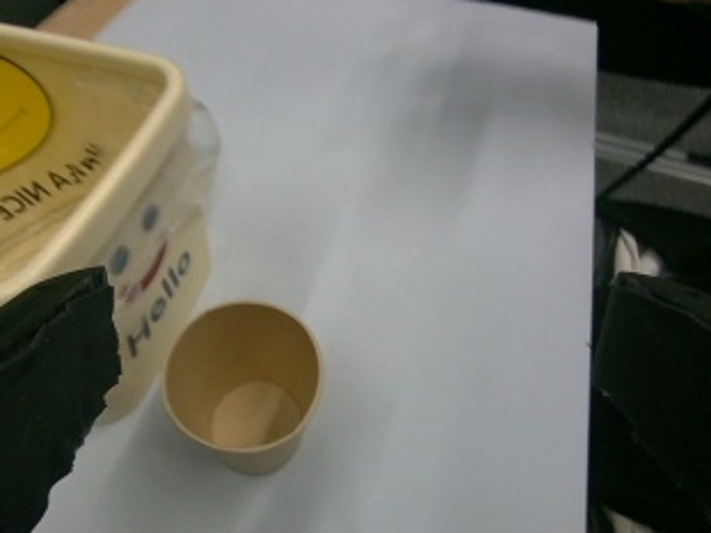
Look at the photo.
1. Is the camera closer to the point at (x=92, y=259) than to the point at (x=696, y=486)? (yes/no)
No.
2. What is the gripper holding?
The gripper isn't holding anything.
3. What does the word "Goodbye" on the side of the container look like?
It actually says "Hello", in dark letters.
4. dist the point at (x=286, y=142) to the cup @ (x=245, y=383) in inches?
8.6 in.
5. Please tell me the depth of the cup @ (x=245, y=383) as seen from the camera. Use inches.
11.6 in.
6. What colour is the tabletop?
The tabletop is white.
